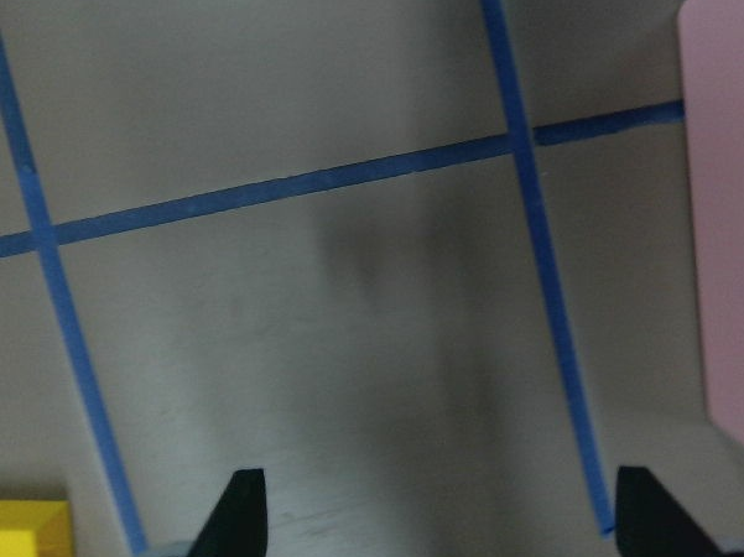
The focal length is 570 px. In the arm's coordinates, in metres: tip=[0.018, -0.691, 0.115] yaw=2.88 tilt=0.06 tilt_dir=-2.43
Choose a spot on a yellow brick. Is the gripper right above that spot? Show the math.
Yellow brick: at (31, 534)
Where the gripper would land: (419, 369)
Error right in the picture ≈ -0.182 m
Error up in the picture ≈ -0.068 m
Picture right, in the arm's axes = (cos(yaw), sin(yaw)) = (cos(2.88), sin(2.88)) = (-0.966, 0.259)
Picture up, in the arm's axes = (-sin(yaw), cos(yaw)) = (-0.259, -0.966)
Move = error right * picture right + error up * picture up = -0.182 * (-0.966, 0.259) + (-0.068) * (-0.259, -0.966) = (0.193, 0.019) m
Target = tip + move = (0.018, -0.691) + (0.193, 0.019) = (0.211, -0.672) m
Distance to move = sqrt(0.193^2 + 0.019^2) = 0.194 m
Lined up (within 0.02 m)? 0.194 >= 0.02, so no
